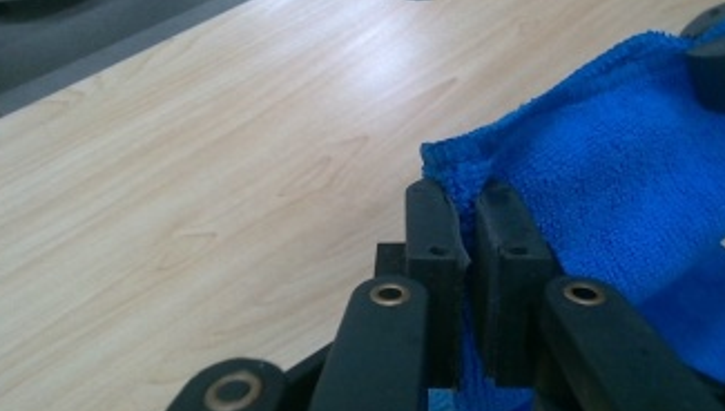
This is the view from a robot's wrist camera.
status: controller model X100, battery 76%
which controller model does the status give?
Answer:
the controller model is X100.
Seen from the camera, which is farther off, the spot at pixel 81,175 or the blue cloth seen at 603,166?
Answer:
spot at pixel 81,175
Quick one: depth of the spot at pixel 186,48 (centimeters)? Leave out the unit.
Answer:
36.4
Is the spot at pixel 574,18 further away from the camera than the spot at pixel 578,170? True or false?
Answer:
True.
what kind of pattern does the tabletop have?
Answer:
light wood grain
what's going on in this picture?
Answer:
a black gripper is pinching the corner of a blue cloth over a light wood-look table.
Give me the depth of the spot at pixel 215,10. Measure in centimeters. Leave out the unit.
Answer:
148.4
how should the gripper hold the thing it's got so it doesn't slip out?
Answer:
pinch the fabric firmly near its corner and lift slowly so it doesn't slide out of the jaws.
